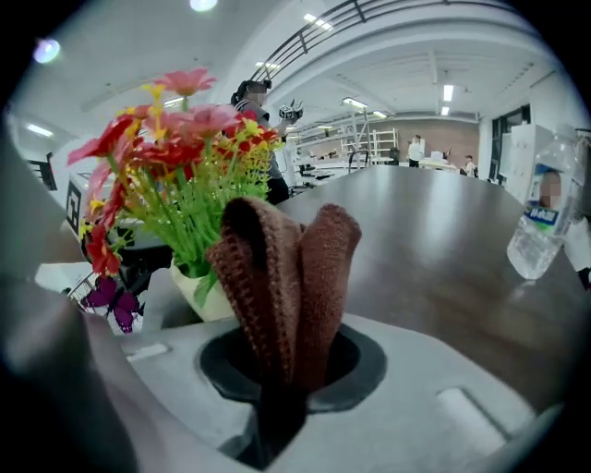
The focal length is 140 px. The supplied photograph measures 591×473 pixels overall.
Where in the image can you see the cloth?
(287, 278)

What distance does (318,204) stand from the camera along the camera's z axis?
1.249 feet

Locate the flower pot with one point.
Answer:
[211, 297]

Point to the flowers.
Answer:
(176, 139)

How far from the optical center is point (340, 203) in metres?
0.359
